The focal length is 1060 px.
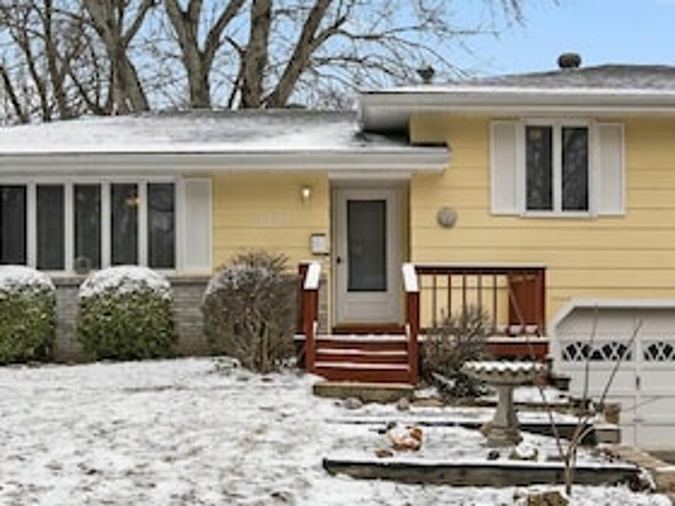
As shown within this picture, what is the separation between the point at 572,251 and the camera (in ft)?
43.9

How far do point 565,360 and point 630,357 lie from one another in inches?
32.8

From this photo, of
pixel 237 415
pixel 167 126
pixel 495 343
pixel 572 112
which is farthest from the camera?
pixel 167 126

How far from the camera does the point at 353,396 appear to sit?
947cm

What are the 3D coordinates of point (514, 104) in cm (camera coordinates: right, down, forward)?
(220, -183, 1309)

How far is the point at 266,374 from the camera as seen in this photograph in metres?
10.8

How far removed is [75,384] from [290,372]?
2.14 metres

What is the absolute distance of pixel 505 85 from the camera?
14.3m

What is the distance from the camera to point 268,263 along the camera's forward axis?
12.4 metres

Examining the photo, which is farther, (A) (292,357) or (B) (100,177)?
(B) (100,177)

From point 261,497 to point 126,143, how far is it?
9.24 meters

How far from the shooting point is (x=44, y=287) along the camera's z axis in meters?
13.3

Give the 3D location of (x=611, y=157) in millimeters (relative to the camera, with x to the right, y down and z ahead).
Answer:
(3515, -1221, 13476)

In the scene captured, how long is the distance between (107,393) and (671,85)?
345 inches

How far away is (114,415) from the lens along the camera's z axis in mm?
8139

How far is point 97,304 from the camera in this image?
1290 centimetres

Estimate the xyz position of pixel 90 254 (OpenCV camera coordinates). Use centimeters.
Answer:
(-318, 2, 1399)

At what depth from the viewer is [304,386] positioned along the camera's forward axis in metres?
9.87

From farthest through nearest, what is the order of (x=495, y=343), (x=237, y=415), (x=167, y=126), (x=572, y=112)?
(x=167, y=126)
(x=572, y=112)
(x=495, y=343)
(x=237, y=415)

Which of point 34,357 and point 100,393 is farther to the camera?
point 34,357

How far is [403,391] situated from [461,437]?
1842mm

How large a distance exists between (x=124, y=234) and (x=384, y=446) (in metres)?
7.58
